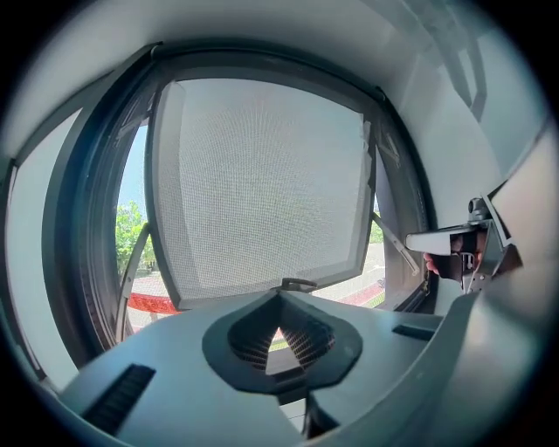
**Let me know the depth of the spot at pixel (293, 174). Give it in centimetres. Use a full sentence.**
The depth of the spot at pixel (293, 174) is 41.3 cm.

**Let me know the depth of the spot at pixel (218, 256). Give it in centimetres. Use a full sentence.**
The depth of the spot at pixel (218, 256) is 38.9 cm.

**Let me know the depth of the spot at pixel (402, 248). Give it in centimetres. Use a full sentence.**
The depth of the spot at pixel (402, 248) is 38.4 cm.

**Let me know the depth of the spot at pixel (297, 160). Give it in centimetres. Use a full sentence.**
The depth of the spot at pixel (297, 160) is 40.7 cm.

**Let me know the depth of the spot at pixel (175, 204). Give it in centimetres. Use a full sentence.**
The depth of the spot at pixel (175, 204) is 32.1 cm.

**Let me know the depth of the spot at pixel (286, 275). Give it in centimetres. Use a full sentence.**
The depth of the spot at pixel (286, 275) is 47.8 cm.

